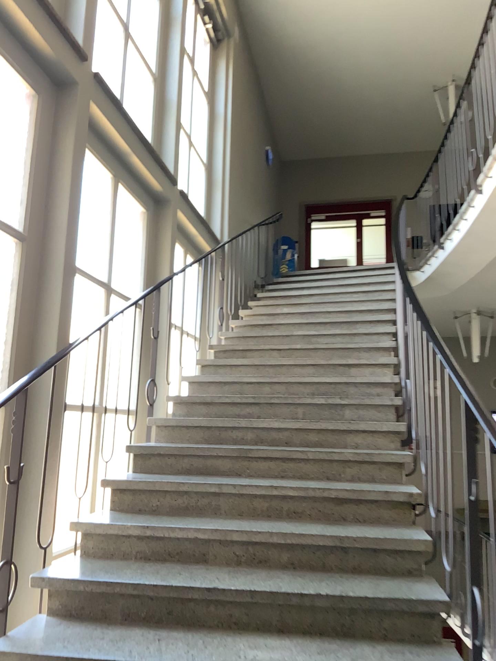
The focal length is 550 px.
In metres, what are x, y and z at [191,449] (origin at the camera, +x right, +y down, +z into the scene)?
(-0.34, 0.76, 3.32)

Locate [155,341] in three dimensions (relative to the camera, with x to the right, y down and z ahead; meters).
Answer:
(-0.59, 0.11, 3.55)

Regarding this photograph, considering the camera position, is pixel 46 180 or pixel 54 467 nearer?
pixel 54 467

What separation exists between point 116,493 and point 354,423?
152 centimetres

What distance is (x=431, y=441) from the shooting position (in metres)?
2.77

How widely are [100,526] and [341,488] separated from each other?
115 cm

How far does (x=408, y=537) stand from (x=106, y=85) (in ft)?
10.7

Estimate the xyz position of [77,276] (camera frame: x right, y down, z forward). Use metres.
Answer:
(-1.11, -0.31, 3.62)

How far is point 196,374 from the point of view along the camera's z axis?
4.45 m

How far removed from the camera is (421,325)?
327 cm

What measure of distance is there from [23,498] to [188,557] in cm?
79

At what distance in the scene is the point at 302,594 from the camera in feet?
6.81

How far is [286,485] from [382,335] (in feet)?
7.49

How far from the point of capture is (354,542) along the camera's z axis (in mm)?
2391

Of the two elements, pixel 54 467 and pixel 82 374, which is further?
pixel 82 374

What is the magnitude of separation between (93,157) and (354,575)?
3026mm

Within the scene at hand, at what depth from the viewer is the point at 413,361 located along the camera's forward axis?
3.22m

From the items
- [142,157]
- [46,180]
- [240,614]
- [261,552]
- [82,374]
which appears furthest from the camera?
[142,157]

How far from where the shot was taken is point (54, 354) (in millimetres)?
2779

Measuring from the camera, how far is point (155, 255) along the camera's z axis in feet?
15.5

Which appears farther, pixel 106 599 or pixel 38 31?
pixel 38 31

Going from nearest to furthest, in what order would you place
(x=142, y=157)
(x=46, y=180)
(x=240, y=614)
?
(x=240, y=614), (x=46, y=180), (x=142, y=157)

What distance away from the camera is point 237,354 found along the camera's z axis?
15.4 ft
